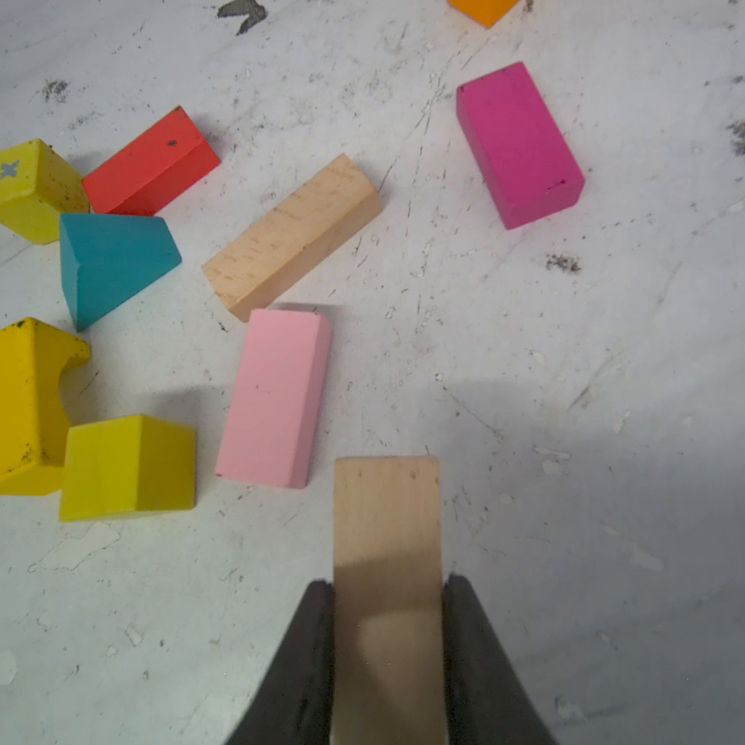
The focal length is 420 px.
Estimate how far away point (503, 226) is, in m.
0.17
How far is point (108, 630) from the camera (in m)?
0.15
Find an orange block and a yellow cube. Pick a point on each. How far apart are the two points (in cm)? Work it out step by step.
Orange block: pixel (166, 159), depth: about 19.4 cm
Yellow cube: pixel (34, 190), depth: about 18.4 cm
Offset in the image plane: about 5.6 cm
Depth offset = 19.4 - 18.4 = 1.0 cm
Distance = sqrt(offset in the image plane^2 + depth offset^2) = sqrt(5.6^2 + 1.0^2) = 5.7 cm
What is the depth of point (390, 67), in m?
0.20
